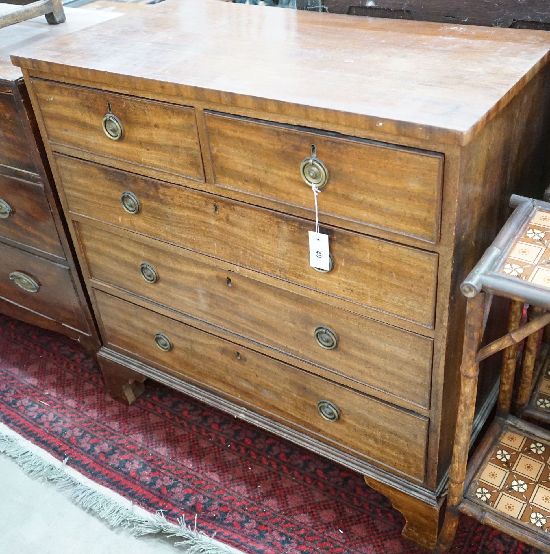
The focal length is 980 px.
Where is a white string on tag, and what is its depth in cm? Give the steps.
Location: (317, 212)
Endpoints: (314, 185), (317, 232)
Size in pixels = sqrt((317 - 314)^2 + (232 - 185)^2) = 47 px
Physical size: about 9.0 cm
Distance from the camera = focal length * physical size / size in pixels = 980 * 9.0 / 47 = 187.7 cm
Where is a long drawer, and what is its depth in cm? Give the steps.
Location: (258, 238)
Endpoints: (61, 177), (432, 293)
Size in pixels = sqrt((432 - 61)^2 + (293 - 177)^2) = 389 px
Physical size: about 81.6 cm
Distance from the camera = focal length * physical size / size in pixels = 980 * 81.6 / 389 = 205.6 cm
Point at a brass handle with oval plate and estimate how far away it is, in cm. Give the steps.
Location: (314, 170)
Endpoints: (311, 144), (319, 188)
Size in pixels = sqrt((319 - 311)^2 + (188 - 144)^2) = 45 px
Physical size: about 8.3 cm
Distance from the camera = focal length * physical size / size in pixels = 980 * 8.3 / 45 = 180.8 cm
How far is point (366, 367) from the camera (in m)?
2.072
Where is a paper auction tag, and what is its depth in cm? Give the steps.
Location: (319, 251)
Endpoints: (314, 231), (322, 269)
Size in pixels = sqrt((322 - 314)^2 + (269 - 231)^2) = 39 px
Physical size: about 7.7 cm
Distance from the camera = focal length * physical size / size in pixels = 980 * 7.7 / 39 = 193.5 cm
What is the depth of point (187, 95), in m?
1.941
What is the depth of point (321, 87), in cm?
185.4
